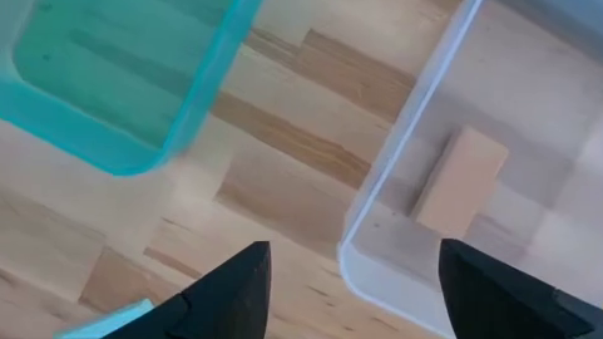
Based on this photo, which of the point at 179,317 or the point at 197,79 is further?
the point at 197,79

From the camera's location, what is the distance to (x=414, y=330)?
0.248 metres

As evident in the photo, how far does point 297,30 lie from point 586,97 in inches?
7.15

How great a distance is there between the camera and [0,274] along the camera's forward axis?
0.242 metres

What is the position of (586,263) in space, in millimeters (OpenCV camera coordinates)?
(183, 60, 248)

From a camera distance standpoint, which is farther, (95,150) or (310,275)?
(310,275)

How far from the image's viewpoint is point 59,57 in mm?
240

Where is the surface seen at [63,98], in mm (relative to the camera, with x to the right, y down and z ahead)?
(-136, -40, 241)

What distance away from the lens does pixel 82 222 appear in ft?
0.796

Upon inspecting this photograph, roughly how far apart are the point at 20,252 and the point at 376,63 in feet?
0.777

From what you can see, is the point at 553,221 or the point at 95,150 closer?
the point at 95,150

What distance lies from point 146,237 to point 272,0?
157mm

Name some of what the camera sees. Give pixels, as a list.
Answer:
- clear tray [564, 175]

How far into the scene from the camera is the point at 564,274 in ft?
0.815

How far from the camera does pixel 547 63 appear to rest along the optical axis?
9.54 inches

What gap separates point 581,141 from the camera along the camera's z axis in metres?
0.245

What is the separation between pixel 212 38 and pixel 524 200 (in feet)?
0.698

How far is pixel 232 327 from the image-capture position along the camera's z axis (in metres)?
0.072
